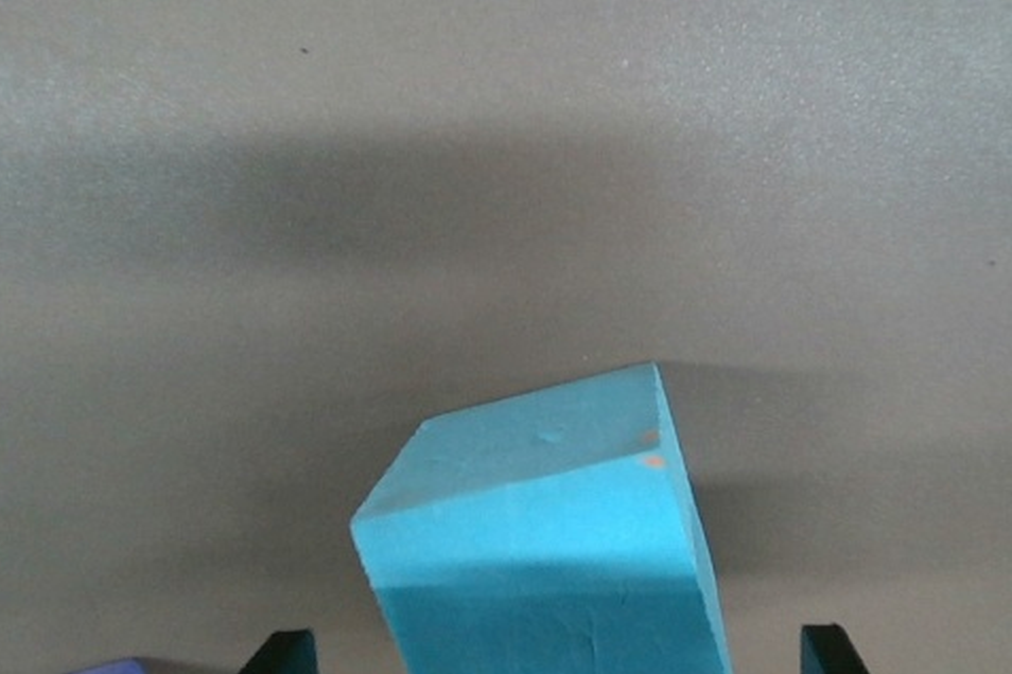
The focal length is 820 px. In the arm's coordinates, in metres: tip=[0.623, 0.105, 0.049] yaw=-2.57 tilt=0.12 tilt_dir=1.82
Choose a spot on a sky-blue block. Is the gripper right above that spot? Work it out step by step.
Sky-blue block: pixel (533, 550)
Where the gripper would land: (561, 638)
Offset right in the image: about -0.005 m
Offset up in the image: about 0.022 m
Image right, in the arm's axes = (cos(yaw), sin(yaw)) = (cos(-2.57), sin(-2.57)) = (-0.841, -0.541)
Image up, in the arm's axes = (-sin(yaw), cos(yaw)) = (0.541, -0.841)
Move = offset right * image right + offset up * image up = -0.005 * (-0.841, -0.541) + 0.022 * (0.541, -0.841) = (0.016, -0.016) m
Target = tip + move = (0.623, 0.105) + (0.016, -0.016) = (0.639, 0.089) m
Distance to move = sqrt(0.016^2 + (-0.016)^2) = 0.023 m
Lined up (within 0.02 m)? 0.023 >= 0.02, so no
